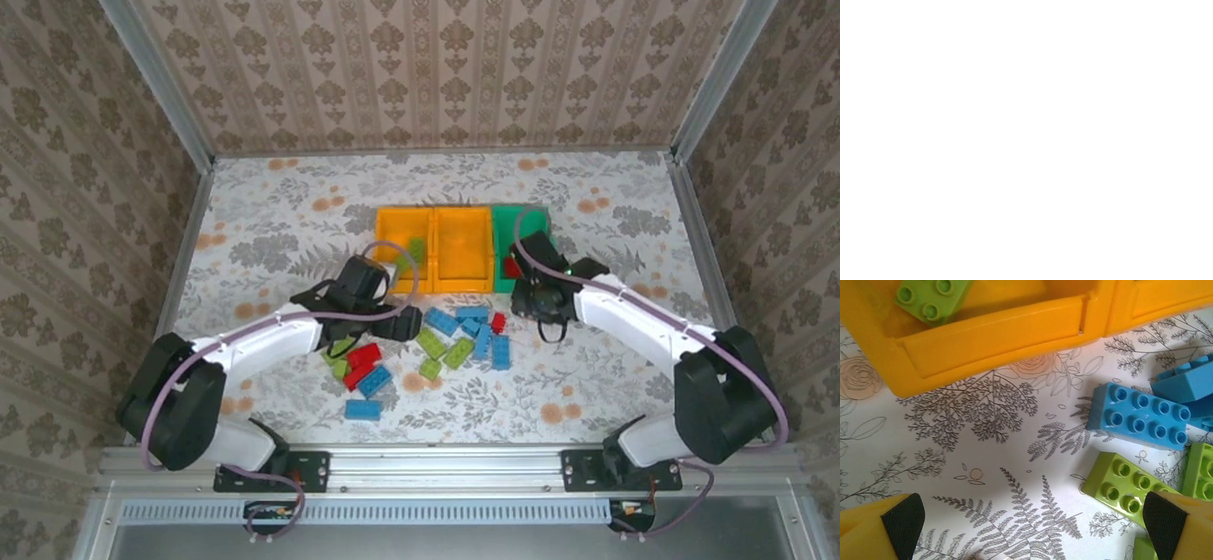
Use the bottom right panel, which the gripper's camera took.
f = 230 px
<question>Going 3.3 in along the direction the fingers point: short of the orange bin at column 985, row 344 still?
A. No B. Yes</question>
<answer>A.</answer>
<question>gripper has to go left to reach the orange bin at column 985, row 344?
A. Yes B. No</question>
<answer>A.</answer>
